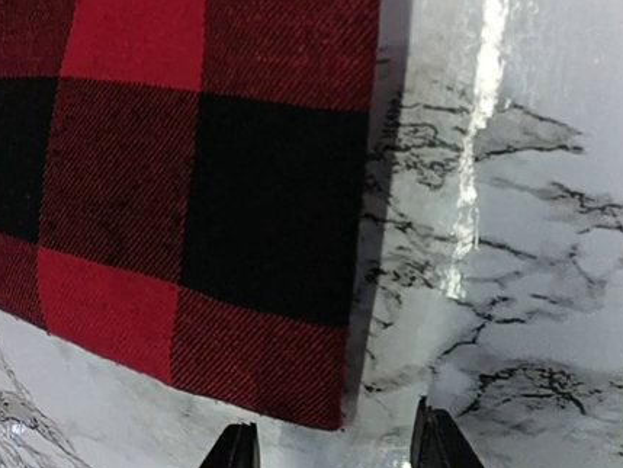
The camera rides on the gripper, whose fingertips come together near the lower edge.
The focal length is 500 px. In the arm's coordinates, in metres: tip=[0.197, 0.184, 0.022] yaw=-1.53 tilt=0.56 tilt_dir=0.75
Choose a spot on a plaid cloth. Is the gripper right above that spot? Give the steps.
Plaid cloth: at (121, 50)
Where the gripper would land: (333, 433)
Error right in the picture: about -0.044 m
Error up in the picture: about 0.083 m
Picture right, in the arm's axes = (cos(yaw), sin(yaw)) = (cos(-1.53), sin(-1.53)) = (0.041, -0.999)
Picture up, in the arm's axes = (-sin(yaw), cos(yaw)) = (0.999, 0.041)
Move = error right * picture right + error up * picture up = -0.044 * (0.041, -0.999) + 0.083 * (0.999, 0.041) = (0.081, 0.047) m
New position = tip + move = (0.197, 0.184) + (0.081, 0.047) = (0.278, 0.231) m
Distance to move = sqrt(0.081^2 + 0.047^2) = 0.094 m
Lined up (within 0.02 m)? 0.094 >= 0.02, so no
